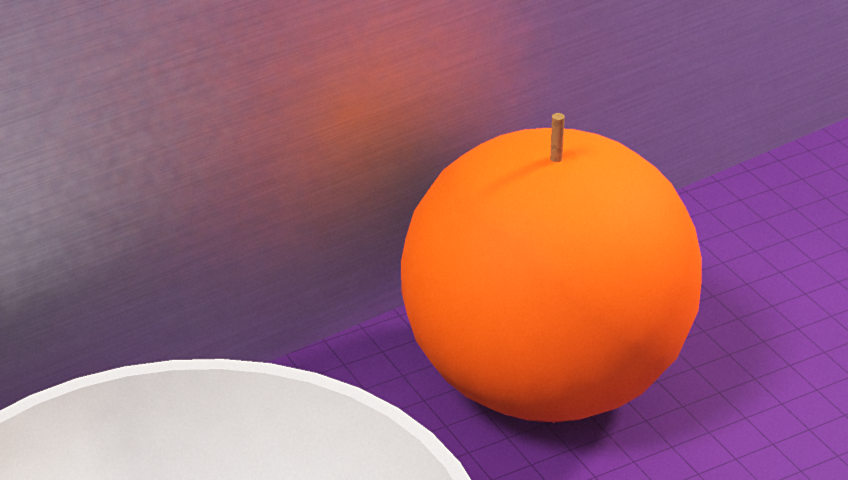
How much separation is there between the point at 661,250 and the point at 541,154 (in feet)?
0.103

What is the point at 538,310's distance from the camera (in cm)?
38.9

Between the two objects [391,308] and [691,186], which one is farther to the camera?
[691,186]

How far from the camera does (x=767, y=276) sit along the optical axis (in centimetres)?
46.7

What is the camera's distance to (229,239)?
16.38 inches

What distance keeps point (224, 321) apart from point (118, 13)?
0.271 ft

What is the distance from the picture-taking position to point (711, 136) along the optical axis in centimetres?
49.3

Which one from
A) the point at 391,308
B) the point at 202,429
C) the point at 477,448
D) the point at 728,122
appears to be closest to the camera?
the point at 202,429

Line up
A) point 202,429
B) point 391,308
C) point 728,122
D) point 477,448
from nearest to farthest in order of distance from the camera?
1. point 202,429
2. point 477,448
3. point 391,308
4. point 728,122

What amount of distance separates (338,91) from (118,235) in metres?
0.055

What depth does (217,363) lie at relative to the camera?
38.5 centimetres

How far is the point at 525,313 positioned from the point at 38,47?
4.16 inches

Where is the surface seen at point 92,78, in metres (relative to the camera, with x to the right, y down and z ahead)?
(-0.062, -0.030, 0.375)

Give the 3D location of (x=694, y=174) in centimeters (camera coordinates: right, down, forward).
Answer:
(6.7, -1.6, 49.7)

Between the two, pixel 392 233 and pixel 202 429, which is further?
pixel 392 233

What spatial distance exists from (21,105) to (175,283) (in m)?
0.060

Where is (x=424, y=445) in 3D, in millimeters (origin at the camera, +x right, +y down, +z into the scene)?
(0, 38, 366)

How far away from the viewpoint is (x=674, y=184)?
1.621ft

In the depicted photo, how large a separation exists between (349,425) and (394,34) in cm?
8.6

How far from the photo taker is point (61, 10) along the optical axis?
36.4 centimetres

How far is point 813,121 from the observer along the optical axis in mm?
515

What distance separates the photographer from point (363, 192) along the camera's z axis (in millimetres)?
432

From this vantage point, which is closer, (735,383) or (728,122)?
(735,383)
